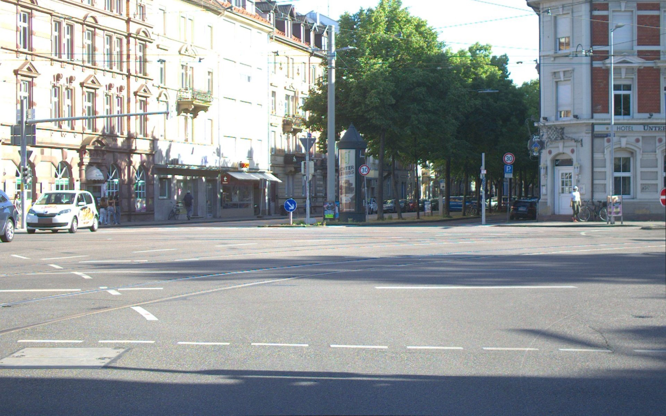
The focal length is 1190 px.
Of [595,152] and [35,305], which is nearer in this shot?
[35,305]

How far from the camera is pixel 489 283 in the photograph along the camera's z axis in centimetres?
1794

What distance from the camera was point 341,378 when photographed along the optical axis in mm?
9130

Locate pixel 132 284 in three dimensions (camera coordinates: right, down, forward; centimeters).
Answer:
(-287, 116, 1726)

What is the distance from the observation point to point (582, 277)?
19079 mm

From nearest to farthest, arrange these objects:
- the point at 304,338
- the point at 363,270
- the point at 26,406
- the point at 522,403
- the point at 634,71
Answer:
the point at 26,406
the point at 522,403
the point at 304,338
the point at 363,270
the point at 634,71

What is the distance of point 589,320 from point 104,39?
59418mm

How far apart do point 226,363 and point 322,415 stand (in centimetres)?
204

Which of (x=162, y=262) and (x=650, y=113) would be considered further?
(x=650, y=113)

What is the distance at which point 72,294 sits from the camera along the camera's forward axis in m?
15.7

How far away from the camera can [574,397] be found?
862 cm

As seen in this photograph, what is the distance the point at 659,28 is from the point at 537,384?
51391 millimetres

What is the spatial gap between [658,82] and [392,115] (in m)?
16.4

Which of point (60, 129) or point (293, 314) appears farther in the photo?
point (60, 129)

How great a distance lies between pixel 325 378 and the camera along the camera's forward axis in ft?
30.1

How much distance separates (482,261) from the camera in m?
22.6

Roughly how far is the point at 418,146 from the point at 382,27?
11.6m

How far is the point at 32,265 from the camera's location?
2168 cm

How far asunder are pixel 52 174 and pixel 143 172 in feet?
35.5

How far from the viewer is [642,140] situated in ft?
189

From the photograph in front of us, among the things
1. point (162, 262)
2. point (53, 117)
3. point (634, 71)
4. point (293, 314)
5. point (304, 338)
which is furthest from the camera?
point (53, 117)

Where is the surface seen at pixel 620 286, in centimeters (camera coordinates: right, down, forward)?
(431, 122, 1767)

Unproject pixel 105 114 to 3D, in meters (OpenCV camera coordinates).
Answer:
(-10.99, -4.34, 57.99)
